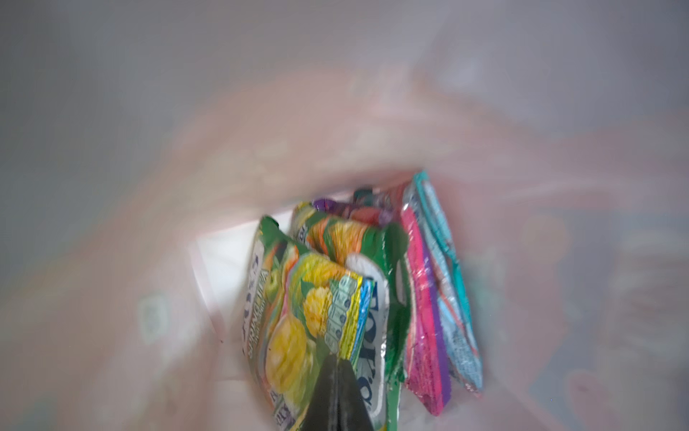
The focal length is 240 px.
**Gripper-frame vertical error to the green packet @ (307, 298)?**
3.0 cm down

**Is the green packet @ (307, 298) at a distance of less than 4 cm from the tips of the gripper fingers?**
no

